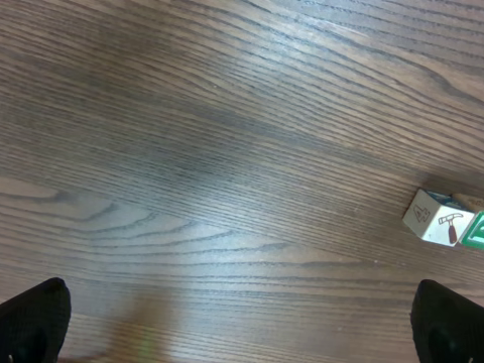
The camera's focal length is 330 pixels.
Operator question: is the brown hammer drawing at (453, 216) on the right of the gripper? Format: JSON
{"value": true}
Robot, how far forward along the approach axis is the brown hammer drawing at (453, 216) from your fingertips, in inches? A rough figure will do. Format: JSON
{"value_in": 5}
